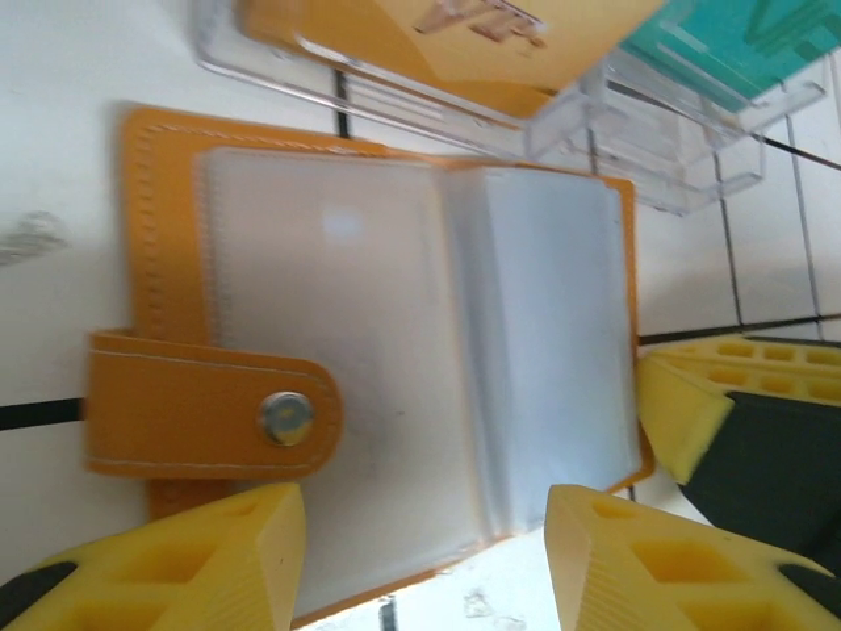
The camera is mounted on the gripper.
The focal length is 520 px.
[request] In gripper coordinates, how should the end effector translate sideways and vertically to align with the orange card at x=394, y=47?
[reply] left: 0.7 centimeters / up: 7.5 centimeters
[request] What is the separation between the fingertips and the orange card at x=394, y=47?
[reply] 10.2 centimeters
